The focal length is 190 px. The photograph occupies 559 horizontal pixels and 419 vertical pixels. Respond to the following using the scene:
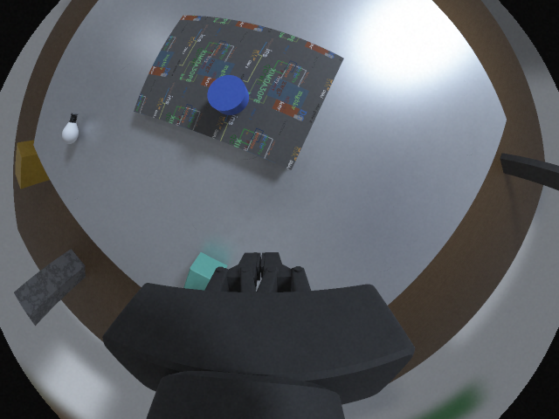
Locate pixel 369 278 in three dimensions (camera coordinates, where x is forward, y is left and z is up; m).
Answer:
(0.272, -0.149, -0.113)

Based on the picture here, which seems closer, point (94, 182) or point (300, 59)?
point (300, 59)

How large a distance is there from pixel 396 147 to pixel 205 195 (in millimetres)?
261

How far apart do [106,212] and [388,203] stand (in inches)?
17.90

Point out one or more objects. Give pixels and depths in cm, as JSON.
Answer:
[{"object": "book", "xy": [267, 73], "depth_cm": 17.2}, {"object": "cylinder", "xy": [228, 95], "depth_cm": 15.7}, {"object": "cube", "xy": [202, 271], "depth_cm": 21.8}]

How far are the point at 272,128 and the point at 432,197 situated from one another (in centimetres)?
26.5

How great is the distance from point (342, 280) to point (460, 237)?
190.7 centimetres

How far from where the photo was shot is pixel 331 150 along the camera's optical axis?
0.700 ft

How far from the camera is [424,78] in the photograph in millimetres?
176

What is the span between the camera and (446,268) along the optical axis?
1.308 metres

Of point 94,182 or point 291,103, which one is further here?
point 94,182

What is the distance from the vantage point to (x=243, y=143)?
196mm

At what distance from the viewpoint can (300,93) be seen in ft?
0.589

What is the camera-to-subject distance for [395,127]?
0.203 meters

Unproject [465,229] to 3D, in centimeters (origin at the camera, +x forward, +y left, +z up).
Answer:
(118.2, -179.0, -19.0)

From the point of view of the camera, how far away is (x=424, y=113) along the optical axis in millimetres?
194

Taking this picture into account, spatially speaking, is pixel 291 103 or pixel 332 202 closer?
pixel 291 103

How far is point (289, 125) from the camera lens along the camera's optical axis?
0.190 metres
